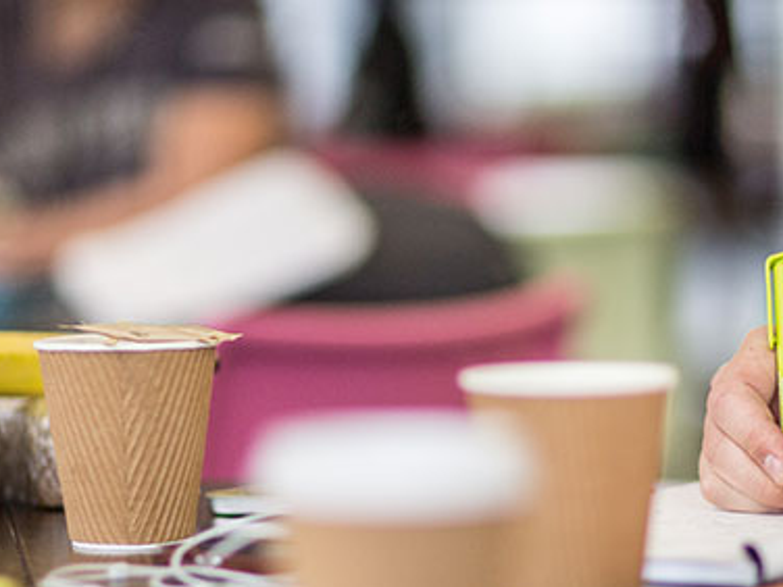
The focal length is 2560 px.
1. Tell me the distance from the viewpoint to the white plastic lid at pixel <394, 467>. Report lengths in cm. Leave out the unit.
81.8
2. Tell me the distance from the viewpoint to the point at <592, 560>. Report lengths in cm. Leave out the unit.
107.0
3. Tell me the distance from the viewpoint to the brown ribbed paper cup at pixel <396, 569>. Report lengths in cm. Leave out the unit.
83.1
4. Tell me the distance from the viewpoint to the point at <781, 471>. Report lengths in cm. Leave out the unit.
132.2
5. Tell me the distance from the viewpoint to the point at <80, 454>. Report lengths in cm. Leave out the unit.
123.2
6. Tell me the distance from the viewpoint to the point at <336, 506>. Report lengths in cm. Leave out the unit.
82.4
7. Straight-line distance, the white plastic lid at pixel <394, 467> to the point at <781, 471> in cm? Leave out the unit.
53.5
